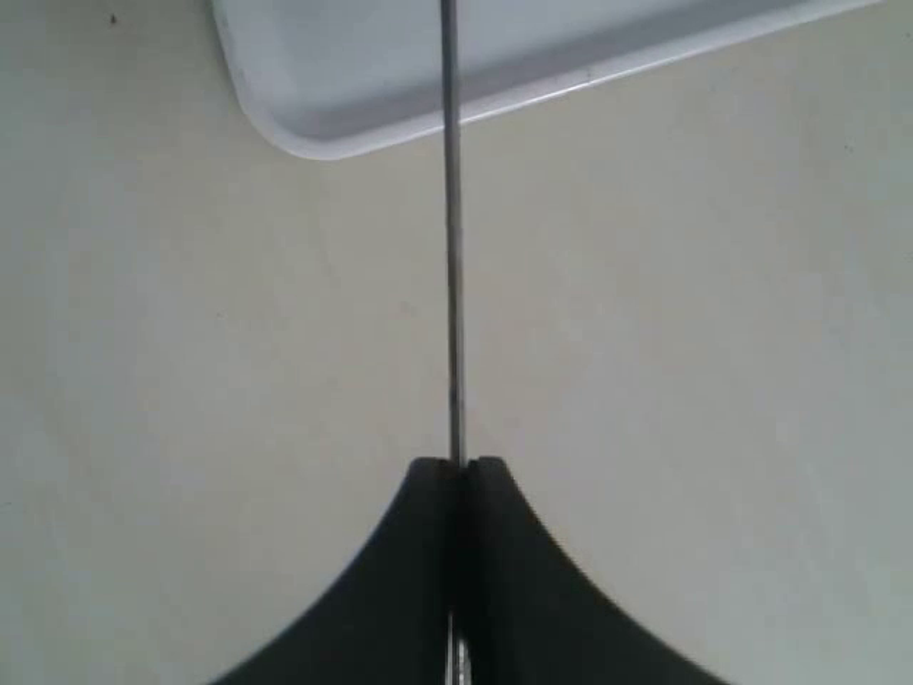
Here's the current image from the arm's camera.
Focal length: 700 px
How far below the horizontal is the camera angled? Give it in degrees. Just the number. 86
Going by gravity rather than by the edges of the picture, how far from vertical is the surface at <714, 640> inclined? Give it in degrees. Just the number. 90
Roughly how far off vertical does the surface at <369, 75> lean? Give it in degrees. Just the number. 90
